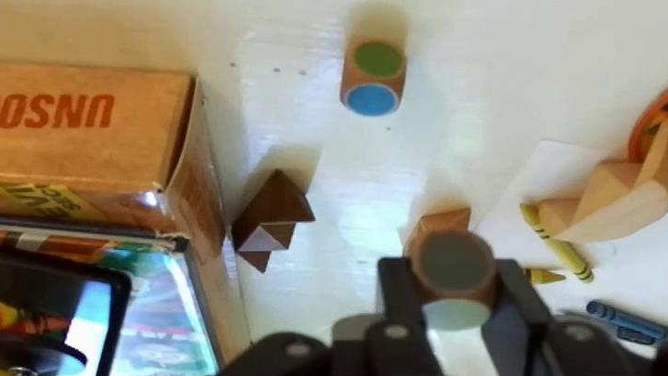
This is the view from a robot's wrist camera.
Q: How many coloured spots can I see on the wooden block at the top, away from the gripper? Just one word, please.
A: Two
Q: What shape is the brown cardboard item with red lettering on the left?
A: A rectangular box
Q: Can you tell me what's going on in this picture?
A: A black gripper is over a pale tabletop, with a wooden block with coloured spots between its fingers. Around it are other brown wooden pieces and some crayons, with a cardboard box on the left.
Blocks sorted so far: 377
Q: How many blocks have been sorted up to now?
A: 377 blocks
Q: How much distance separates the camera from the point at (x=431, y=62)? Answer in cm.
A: 24.2 centimetres
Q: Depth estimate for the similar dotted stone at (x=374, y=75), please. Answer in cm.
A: 22.3 centimetres
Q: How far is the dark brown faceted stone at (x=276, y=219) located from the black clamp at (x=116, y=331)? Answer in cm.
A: 8.4 centimetres
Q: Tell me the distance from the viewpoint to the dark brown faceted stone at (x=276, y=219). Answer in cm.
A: 30.0 centimetres
